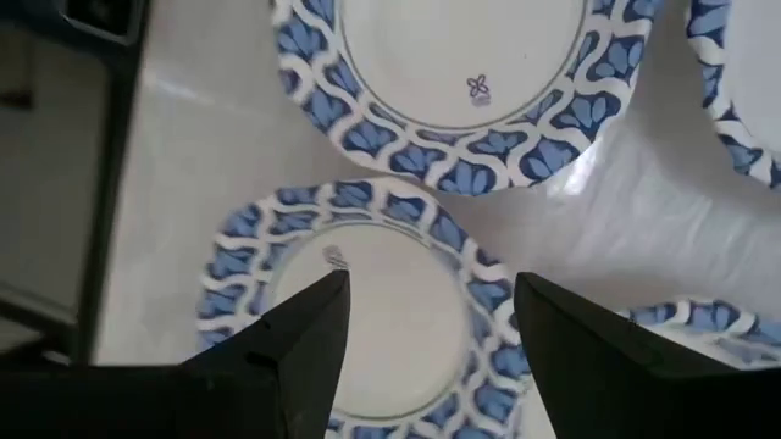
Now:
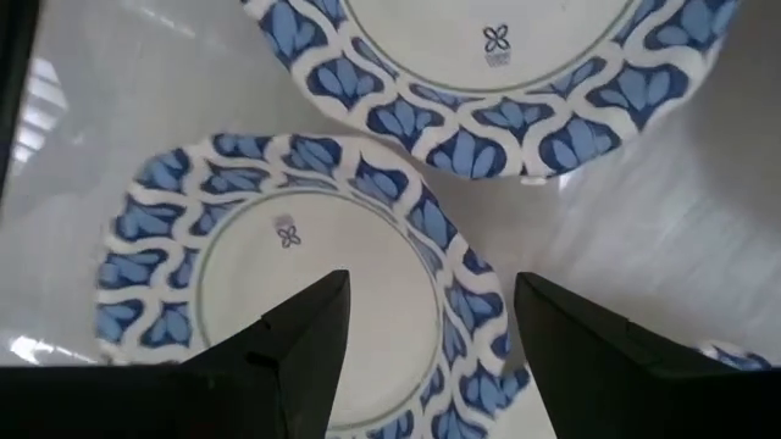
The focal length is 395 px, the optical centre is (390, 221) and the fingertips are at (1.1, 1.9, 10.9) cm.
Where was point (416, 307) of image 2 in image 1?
[444, 303]
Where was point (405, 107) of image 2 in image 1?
[416, 150]
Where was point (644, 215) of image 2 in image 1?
[620, 204]
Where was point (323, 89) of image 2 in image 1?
[354, 146]
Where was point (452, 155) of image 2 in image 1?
[455, 180]
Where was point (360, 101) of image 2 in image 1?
[382, 150]
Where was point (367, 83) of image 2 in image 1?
[385, 136]
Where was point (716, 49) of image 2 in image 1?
[635, 76]
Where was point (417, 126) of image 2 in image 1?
[427, 162]
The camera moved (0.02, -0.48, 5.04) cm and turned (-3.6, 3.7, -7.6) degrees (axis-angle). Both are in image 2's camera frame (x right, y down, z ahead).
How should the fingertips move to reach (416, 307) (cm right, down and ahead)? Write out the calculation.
In image 1: (444, 303)
Lens distortion: small
With the camera's turn undone = (444, 303) rotated by (3.6, -3.7, 7.6) degrees = (408, 282)
Parallax in y = 282 - 307 = -25 px
Pixels from centre = 282 - 221 = 61 px
Depth = (focal length * move down - pixels from centre * move ahead) / parallax = (395 * (-0.48) - 61 * 5.04) / (-25) = (-189.6 - 307.44) / (-25) = -497.04 / (-25) = 19.9 cm
Right of the camera = (x - centre x) * depth / focal length = (416 - 390) * 19.9 / 395 = 1.3 cm
Down from the camera = (y - centre y) * depth / focal length = (307 - 221) * 19.9 / 395 = 4.3 cm
From the fingertips = (right, down, depth) - fingertips = (1.3, 4.3, 19.9) - (1.1, 1.9, 10.9) = (0.2, 2.4, 9.0) cm
Between the fingers? no
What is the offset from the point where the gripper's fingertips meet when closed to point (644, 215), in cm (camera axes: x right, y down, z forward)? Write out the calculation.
In image 1: (620, 204)
Lens distortion: small
With the camera's turn undone = (620, 204) rotated by (3.6, -3.7, 7.6) degrees = (589, 208)
Parallax in x = 589 - 644 = -55 px
Pixels from centre = 589 - 390 = 199 px
Depth = (focal length * move right - pixels from centre * move ahead) / parallax = (395 * 0.02 - 199 * 5.04) / (-55) = (7.9 - 1002.96) / (-55) = -995.06 / (-55) = 18.1 cm
Right of the camera = (x - centre x) * depth / focal length = (644 - 390) * 18.1 / 395 = 11.6 cm
Down from the camera = (y - centre y) * depth / focal length = (215 - 221) * 18.1 / 395 = -0.3 cm
From the fingertips = (right, down, depth) - fingertips = (11.6, -0.3, 18.1) - (1.1, 1.9, 10.9) = (10.5, -2.2, 7.2) cm
Between the fingers? no
